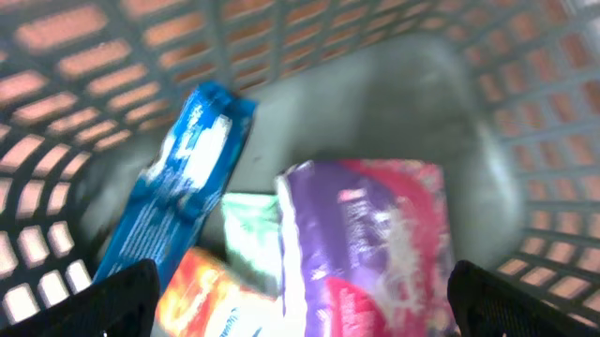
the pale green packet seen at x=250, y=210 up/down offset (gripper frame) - 61 mm down
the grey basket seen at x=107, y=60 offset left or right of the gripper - 86 mm to the left
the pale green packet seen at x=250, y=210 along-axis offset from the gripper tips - 128 mm
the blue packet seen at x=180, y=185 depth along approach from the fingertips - 125 mm
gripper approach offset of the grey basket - 71 mm
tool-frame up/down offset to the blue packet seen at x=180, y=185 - 37 mm down
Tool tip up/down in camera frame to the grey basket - up
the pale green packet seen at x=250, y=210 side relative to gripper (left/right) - left
